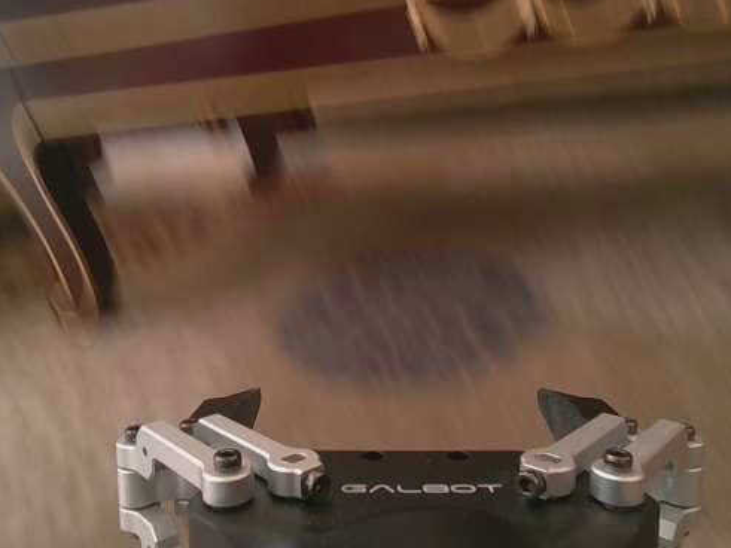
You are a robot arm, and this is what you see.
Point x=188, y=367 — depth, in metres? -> approx. 0.74 metres
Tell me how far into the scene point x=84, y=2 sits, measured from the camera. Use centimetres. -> approx. 64 centimetres
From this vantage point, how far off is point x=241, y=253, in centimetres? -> approx. 102 centimetres
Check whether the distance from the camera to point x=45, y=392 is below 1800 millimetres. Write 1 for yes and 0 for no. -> 1
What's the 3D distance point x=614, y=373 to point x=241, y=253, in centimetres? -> approx. 65 centimetres
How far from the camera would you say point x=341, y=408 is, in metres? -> approx. 0.62 metres
